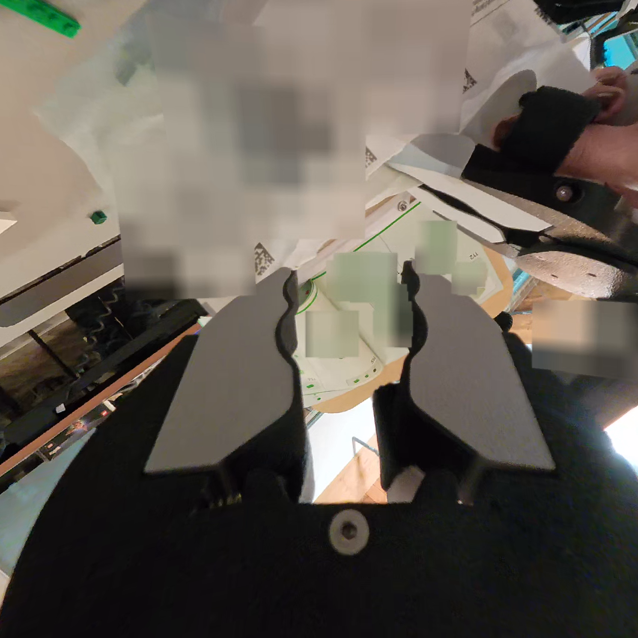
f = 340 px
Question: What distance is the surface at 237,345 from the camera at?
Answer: Roughly 92 mm.

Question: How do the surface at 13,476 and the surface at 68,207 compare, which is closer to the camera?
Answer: Going with the surface at 68,207.

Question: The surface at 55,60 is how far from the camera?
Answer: The surface at 55,60 sits about 176 mm away.

